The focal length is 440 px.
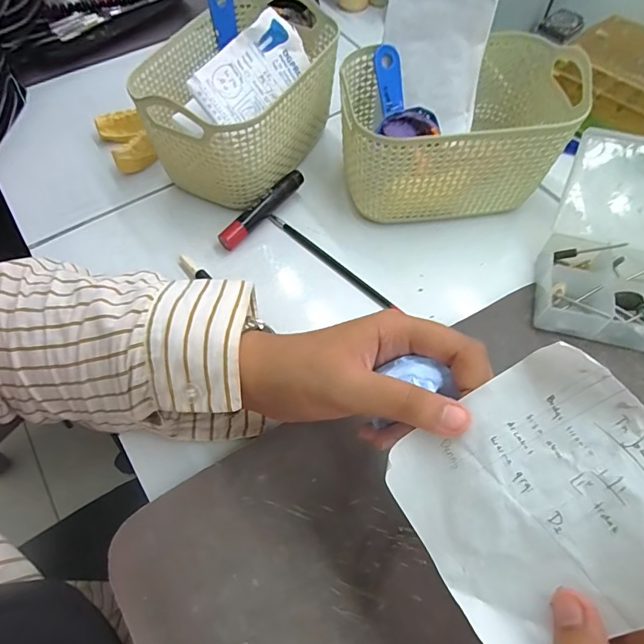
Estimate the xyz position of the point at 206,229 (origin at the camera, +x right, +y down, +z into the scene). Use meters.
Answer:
(-0.100, -0.074, 0.382)

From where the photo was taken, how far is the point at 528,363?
0.620 ft

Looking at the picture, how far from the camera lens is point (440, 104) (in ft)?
1.28

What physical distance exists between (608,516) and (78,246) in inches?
16.05

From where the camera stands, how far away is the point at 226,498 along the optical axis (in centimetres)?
25.3

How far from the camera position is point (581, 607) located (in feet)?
0.50

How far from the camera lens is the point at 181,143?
0.35 metres

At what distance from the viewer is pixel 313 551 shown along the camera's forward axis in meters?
0.24

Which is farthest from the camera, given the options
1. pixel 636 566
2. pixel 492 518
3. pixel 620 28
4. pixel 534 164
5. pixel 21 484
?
pixel 21 484

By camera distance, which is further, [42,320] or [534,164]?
[534,164]

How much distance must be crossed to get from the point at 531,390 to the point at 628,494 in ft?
0.16

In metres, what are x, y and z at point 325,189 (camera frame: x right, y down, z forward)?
(0.001, -0.111, 0.405)

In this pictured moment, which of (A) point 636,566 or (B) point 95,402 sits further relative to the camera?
(B) point 95,402

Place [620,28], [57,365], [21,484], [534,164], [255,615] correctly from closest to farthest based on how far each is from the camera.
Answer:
[255,615] < [57,365] < [534,164] < [620,28] < [21,484]

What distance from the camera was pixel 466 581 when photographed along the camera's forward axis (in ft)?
0.59

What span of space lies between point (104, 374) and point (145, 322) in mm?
40

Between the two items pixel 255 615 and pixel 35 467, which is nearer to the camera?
pixel 255 615

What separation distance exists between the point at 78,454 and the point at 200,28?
3.325 feet

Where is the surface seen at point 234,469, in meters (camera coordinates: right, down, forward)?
(-0.055, 0.093, 0.262)

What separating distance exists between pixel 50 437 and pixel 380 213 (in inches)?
41.30

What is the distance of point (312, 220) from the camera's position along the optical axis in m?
0.39

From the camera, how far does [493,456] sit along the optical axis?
186 mm

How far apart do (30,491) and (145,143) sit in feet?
3.26
